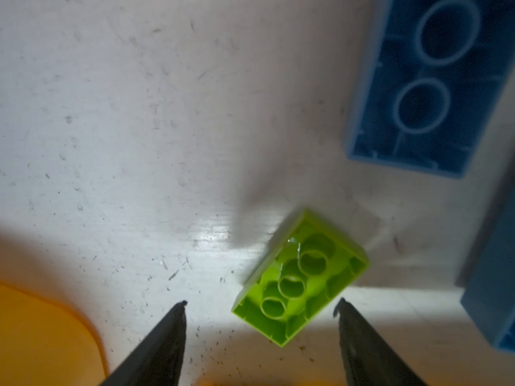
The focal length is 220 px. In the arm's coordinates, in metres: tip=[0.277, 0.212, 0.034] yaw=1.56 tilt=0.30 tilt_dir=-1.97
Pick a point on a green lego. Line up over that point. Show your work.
Green lego: at (310, 266)
Spot straight below the gripper: (267, 292)
Gap right in the picture: about 0.019 m
Gap up in the picture: about 0.018 m
Picture right, in the arm's axes = (cos(yaw), sin(yaw)) = (cos(1.56), sin(1.56)) = (0.011, 1.000)
Picture up, in the arm's axes = (-sin(yaw), cos(yaw)) = (-1.000, 0.011)
Move = gap right * picture right + gap up * picture up = 0.019 * (0.011, 1.000) + 0.018 * (-1.000, 0.011) = (-0.018, 0.019) m
Target = tip + move = (0.277, 0.212) + (-0.018, 0.019) = (0.259, 0.231) m
Length of the move = sqrt((-0.018)^2 + 0.019^2) = 0.026 m
Lined up before the move (within 0.02 m)? 0.026 >= 0.02, so no
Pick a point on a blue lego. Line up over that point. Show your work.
Blue lego: at (443, 49)
Spot straight below the gripper: (267, 292)
Gap right in the picture: about 0.048 m
Gap up in the picture: about 0.093 m
Picture right, in the arm's axes = (cos(yaw), sin(yaw)) = (cos(1.56), sin(1.56)) = (0.011, 1.000)
Picture up, in the arm's axes = (-sin(yaw), cos(yaw)) = (-1.000, 0.011)
Move = gap right * picture right + gap up * picture up = 0.048 * (0.011, 1.000) + 0.093 * (-1.000, 0.011) = (-0.092, 0.049) m
Target = tip + move = (0.277, 0.212) + (-0.092, 0.049) = (0.185, 0.261) m
Length of the move = sqrt((-0.092)^2 + 0.049^2) = 0.104 m
Lined up before the move (within 0.02 m)? 0.104 >= 0.02, so no
